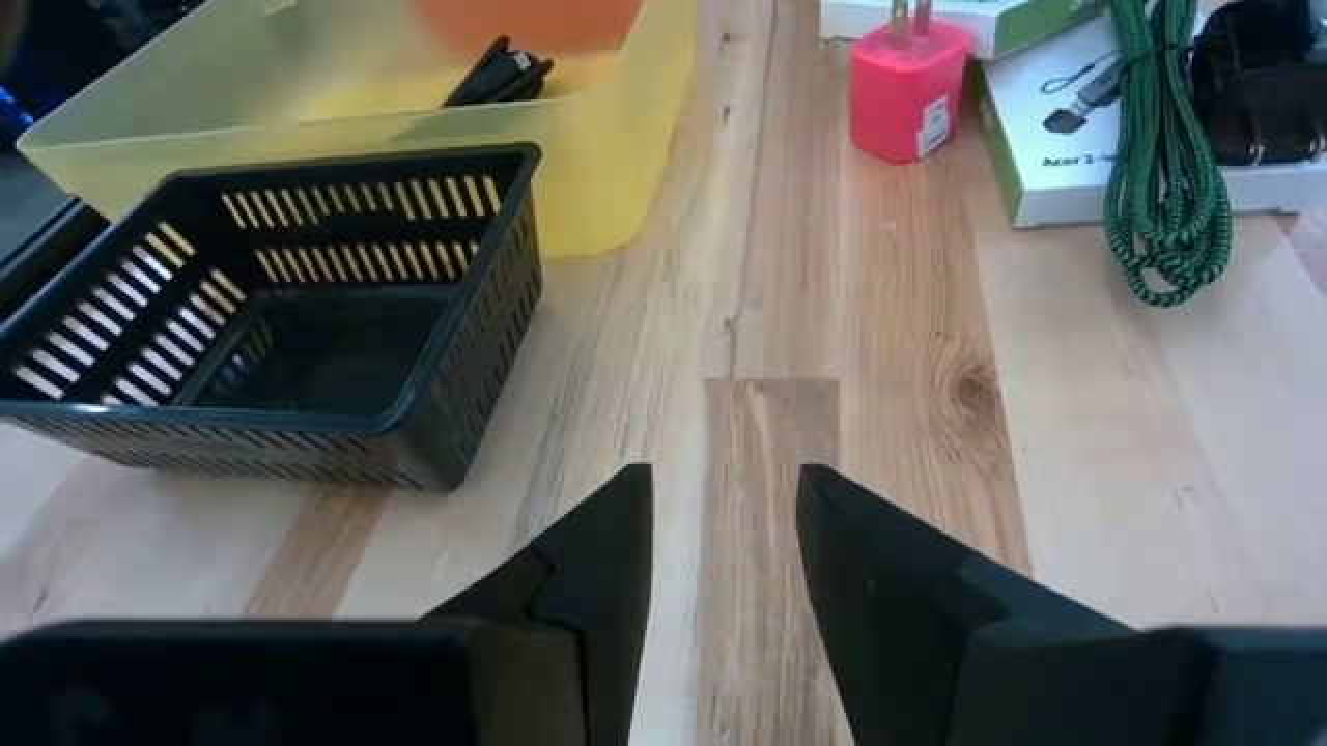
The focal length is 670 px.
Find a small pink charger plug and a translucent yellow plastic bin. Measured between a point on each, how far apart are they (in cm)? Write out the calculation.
Small pink charger plug: at (905, 73), depth: about 22.9 cm
Translucent yellow plastic bin: at (278, 79), depth: about 38.0 cm
Gap in the image plane: about 31.1 cm
Depth gap = 38.0 - 22.9 = 15.1 cm
Total distance = sqrt(gap in the image plane^2 + depth gap^2) = sqrt(31.1^2 + 15.1^2) = 34.6 cm
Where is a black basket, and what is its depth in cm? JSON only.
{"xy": [274, 334], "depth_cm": 25.8}
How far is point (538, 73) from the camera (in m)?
0.331
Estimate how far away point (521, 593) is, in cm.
6.5
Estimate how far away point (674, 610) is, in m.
0.164
